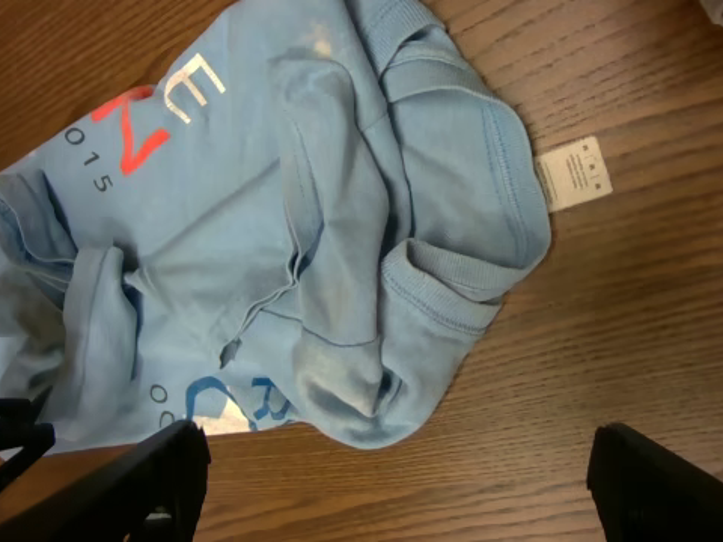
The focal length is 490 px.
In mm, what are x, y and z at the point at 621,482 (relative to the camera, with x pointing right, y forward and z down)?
(45, 80, 36)

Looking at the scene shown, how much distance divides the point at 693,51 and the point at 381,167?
136mm

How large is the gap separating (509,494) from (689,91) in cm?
21.2

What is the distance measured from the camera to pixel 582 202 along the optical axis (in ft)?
0.688

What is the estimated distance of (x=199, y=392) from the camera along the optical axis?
0.330 metres

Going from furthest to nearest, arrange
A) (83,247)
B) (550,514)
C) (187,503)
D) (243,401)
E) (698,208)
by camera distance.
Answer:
(83,247), (243,401), (550,514), (698,208), (187,503)

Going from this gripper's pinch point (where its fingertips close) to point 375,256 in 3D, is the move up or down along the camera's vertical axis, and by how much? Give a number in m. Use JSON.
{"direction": "up", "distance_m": 0.041}

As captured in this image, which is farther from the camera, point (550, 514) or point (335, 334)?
point (550, 514)

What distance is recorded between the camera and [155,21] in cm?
28.4

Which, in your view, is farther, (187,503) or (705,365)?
(705,365)

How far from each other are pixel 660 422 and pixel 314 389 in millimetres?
164

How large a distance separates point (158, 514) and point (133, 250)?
0.278 meters

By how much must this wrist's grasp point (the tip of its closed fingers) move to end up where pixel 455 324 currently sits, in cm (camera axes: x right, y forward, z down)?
(3.6, 12.3, -1.0)

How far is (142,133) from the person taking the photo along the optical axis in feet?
0.955

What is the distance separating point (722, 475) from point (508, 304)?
12.3cm

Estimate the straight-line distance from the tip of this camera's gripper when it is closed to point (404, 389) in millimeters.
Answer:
143

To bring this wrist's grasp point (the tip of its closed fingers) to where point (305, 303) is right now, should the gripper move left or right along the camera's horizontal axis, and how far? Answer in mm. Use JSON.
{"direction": "left", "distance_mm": 33}

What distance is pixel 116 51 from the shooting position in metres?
0.300

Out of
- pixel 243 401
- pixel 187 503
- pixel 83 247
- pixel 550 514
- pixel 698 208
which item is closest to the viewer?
pixel 187 503

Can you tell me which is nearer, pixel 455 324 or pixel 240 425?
pixel 455 324

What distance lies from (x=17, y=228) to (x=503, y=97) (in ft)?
1.071

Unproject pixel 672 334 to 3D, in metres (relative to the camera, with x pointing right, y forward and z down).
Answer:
(0.138, 0.206, 0.028)

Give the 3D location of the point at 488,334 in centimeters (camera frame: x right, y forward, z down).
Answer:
(6.4, 24.2, 3.2)

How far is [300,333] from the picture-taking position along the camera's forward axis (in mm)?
246

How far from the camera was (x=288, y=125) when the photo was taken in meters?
0.233

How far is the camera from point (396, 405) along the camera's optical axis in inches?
9.59

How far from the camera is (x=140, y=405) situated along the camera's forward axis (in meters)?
0.357
